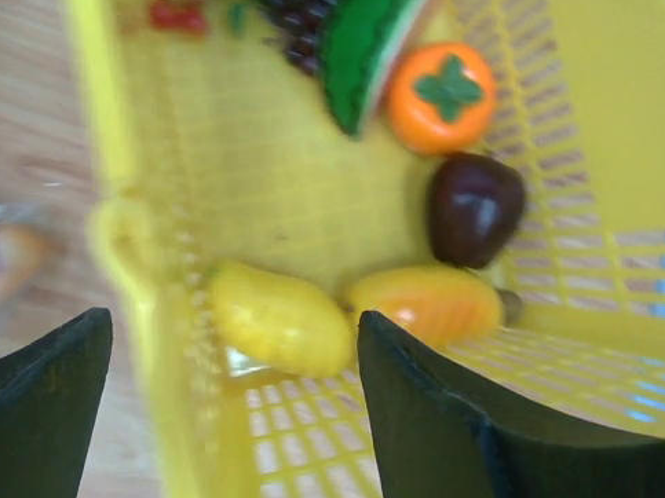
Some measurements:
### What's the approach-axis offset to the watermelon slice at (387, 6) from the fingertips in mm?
302 mm

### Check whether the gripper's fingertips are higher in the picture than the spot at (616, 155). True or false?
False

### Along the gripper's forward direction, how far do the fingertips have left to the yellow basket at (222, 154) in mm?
257 mm

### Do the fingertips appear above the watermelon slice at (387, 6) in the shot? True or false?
False

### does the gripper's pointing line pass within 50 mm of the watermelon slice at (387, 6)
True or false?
False

